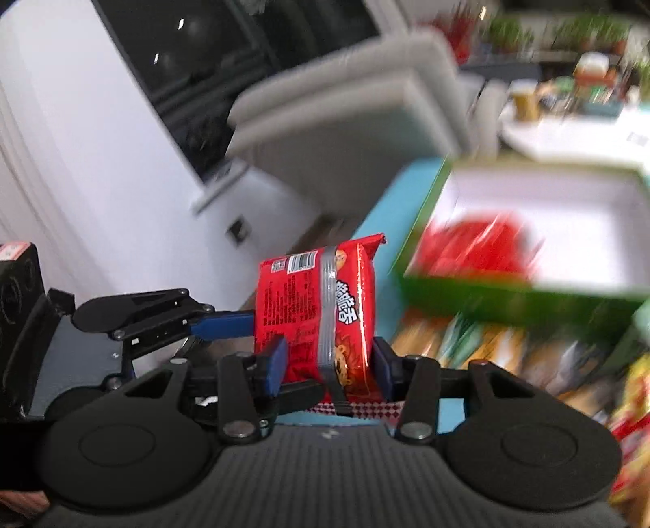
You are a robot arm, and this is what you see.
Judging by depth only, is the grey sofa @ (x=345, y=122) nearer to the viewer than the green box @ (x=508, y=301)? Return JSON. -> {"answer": false}
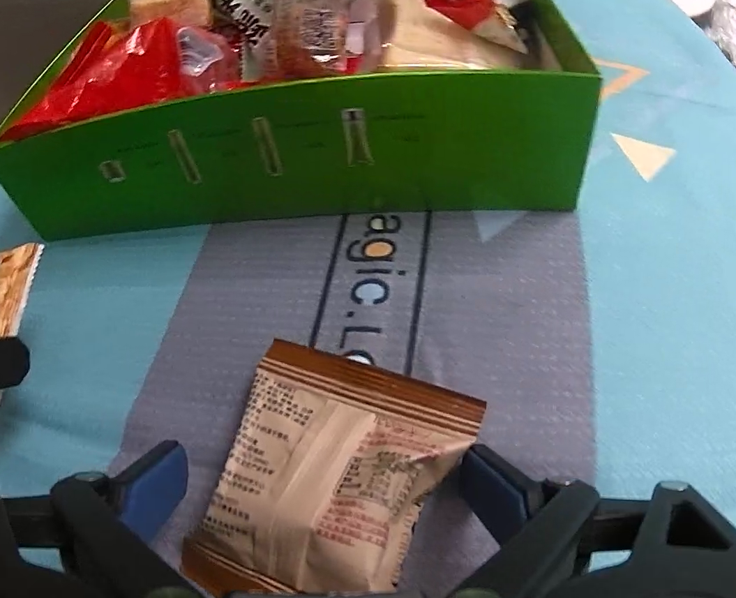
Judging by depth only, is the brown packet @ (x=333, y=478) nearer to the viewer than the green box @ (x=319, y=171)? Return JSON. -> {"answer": true}
